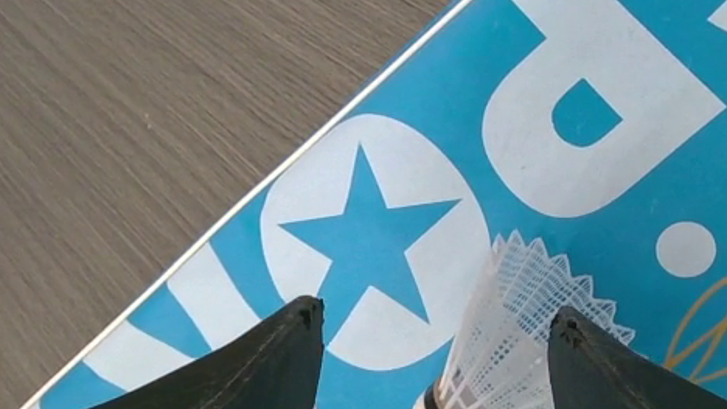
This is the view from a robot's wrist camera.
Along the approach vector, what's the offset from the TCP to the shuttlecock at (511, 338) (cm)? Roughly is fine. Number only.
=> 2
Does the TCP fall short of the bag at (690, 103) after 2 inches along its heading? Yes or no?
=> Yes
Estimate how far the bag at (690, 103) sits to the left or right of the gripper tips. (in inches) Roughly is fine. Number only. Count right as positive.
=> 3
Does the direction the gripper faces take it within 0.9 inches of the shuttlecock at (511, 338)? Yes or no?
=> No
